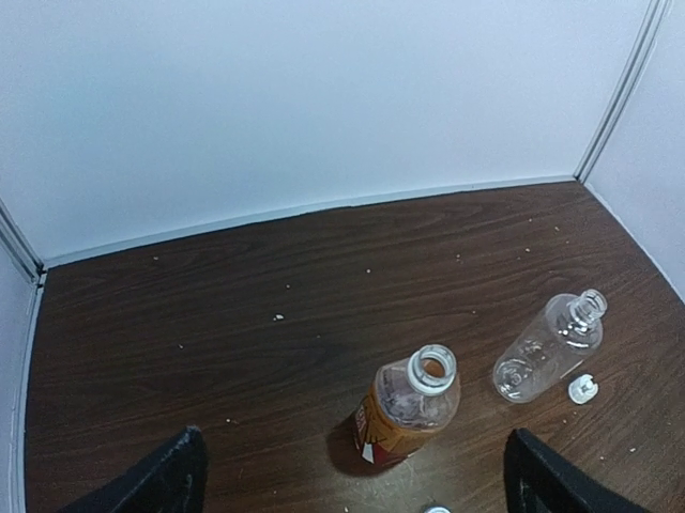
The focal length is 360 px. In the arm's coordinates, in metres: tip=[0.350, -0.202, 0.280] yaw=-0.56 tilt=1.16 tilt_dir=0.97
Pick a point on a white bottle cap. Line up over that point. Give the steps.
White bottle cap: at (583, 389)
Spot straight below the gripper: (328, 509)
Error right in the image ≈ 0.316 m
Error up in the image ≈ 0.115 m
Image right, in the arm's axes = (cos(yaw), sin(yaw)) = (cos(-0.56), sin(-0.56)) = (0.847, -0.531)
Image up, in the arm's axes = (-sin(yaw), cos(yaw)) = (0.531, 0.847)
Move = error right × image right + error up × image up = 0.316 × (0.847, -0.531) + 0.115 × (0.531, 0.847) = (0.329, -0.070) m
Target = tip + move = (0.350, -0.202) + (0.329, -0.070) = (0.679, -0.272) m
Length of the move = √(0.329² + (-0.070)²) = 0.336 m
Lined up before moving (within 0.02 m)? 0.336 ≥ 0.02, so no
